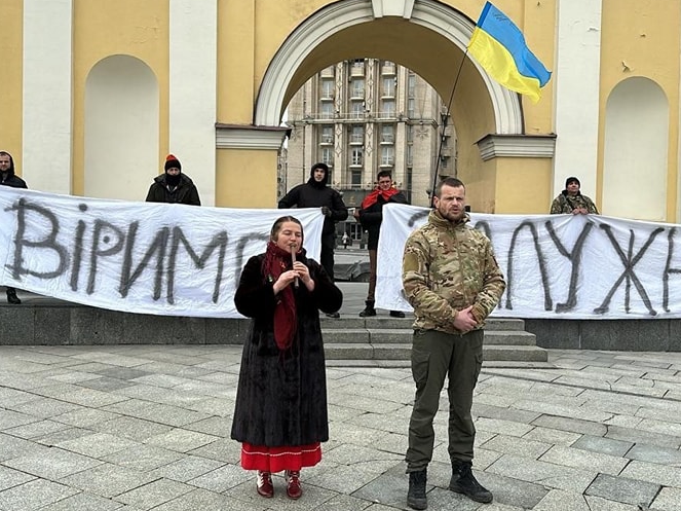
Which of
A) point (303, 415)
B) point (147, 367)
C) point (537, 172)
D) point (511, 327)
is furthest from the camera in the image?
point (537, 172)

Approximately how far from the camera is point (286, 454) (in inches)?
172

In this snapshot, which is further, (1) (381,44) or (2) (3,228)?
(1) (381,44)

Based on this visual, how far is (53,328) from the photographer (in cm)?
925

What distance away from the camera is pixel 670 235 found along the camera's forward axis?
1022 cm

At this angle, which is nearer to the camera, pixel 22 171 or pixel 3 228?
pixel 3 228

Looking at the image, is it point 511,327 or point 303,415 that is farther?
point 511,327

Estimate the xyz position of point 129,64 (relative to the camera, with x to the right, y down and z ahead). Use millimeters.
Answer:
(-3306, -2999, 11612)

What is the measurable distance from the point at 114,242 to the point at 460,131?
7.91m

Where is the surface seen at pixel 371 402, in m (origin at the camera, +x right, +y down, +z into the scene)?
(0.28, 1.33, 6.71)

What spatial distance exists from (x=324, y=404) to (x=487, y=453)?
1514 millimetres

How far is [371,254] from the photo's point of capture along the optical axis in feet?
32.0

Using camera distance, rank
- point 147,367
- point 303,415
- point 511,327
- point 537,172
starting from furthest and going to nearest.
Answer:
point 537,172 → point 511,327 → point 147,367 → point 303,415

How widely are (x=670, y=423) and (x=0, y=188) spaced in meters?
7.81

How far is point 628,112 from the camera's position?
1265cm

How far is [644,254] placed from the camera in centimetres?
1010

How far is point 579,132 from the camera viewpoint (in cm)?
1192

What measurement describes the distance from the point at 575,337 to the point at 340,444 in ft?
18.5

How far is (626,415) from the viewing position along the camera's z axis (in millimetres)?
6493

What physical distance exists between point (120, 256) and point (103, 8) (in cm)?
436

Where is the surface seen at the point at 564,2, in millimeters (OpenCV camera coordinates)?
(3581, -4041, 11843)

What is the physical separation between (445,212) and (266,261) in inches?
44.5

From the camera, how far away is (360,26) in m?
12.2
